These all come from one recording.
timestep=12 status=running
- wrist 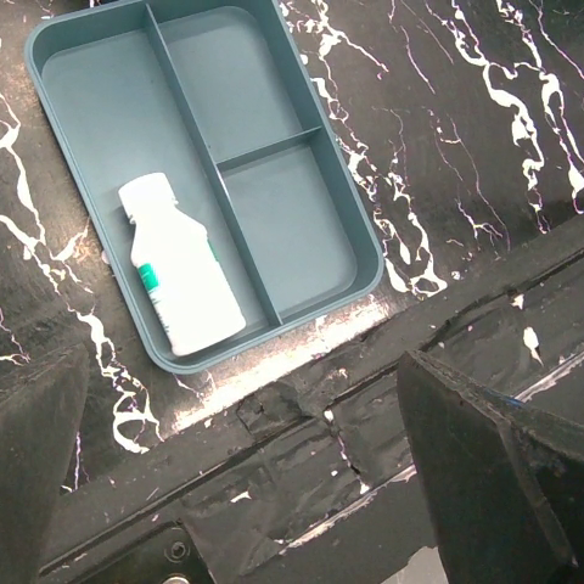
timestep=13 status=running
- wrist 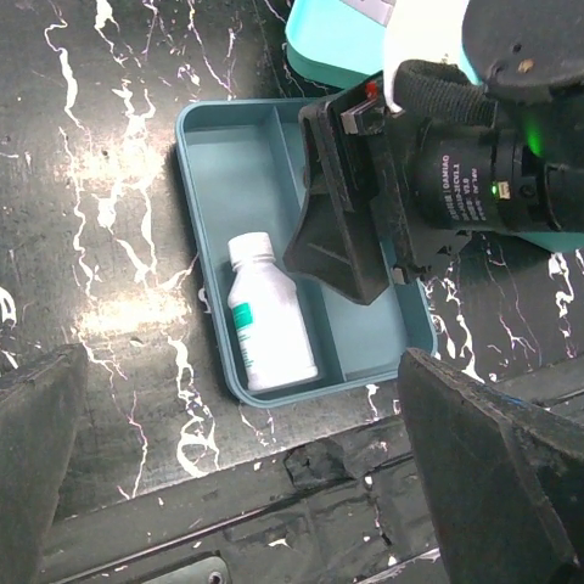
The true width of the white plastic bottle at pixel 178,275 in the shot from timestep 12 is 1.7 inches.
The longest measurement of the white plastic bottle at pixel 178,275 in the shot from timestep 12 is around 4.0 inches.
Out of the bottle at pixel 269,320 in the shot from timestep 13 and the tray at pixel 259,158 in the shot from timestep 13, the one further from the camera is the tray.
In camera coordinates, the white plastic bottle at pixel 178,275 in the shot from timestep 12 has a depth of 11.3 inches.
